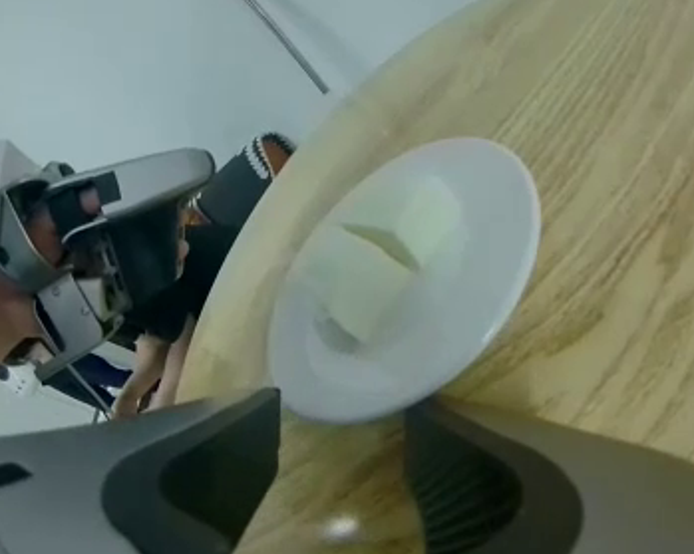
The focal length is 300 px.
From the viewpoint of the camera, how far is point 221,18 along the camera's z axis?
532 mm

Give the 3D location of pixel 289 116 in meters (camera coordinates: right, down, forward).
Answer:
(-0.169, -0.466, 0.789)

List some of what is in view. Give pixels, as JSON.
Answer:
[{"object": "plate", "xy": [506, 245]}, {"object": "food", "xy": [386, 245]}]

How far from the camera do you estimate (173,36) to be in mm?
575

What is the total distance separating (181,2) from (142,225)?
73.6 centimetres

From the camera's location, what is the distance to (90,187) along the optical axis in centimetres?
13.9

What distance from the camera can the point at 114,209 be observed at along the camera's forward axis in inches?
5.65

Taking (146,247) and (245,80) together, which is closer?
(146,247)

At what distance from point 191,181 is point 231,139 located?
885mm

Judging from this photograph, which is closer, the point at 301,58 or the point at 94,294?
the point at 94,294

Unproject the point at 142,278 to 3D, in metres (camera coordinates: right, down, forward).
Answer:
(-0.144, 0.004, 0.188)

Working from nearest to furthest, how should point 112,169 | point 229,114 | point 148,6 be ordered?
point 112,169 < point 148,6 < point 229,114

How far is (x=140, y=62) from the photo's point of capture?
64.5 cm

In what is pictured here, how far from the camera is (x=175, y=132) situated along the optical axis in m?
0.885

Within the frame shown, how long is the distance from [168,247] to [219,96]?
793 mm

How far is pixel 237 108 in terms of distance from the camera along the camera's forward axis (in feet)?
2.559

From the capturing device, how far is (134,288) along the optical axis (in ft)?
0.613
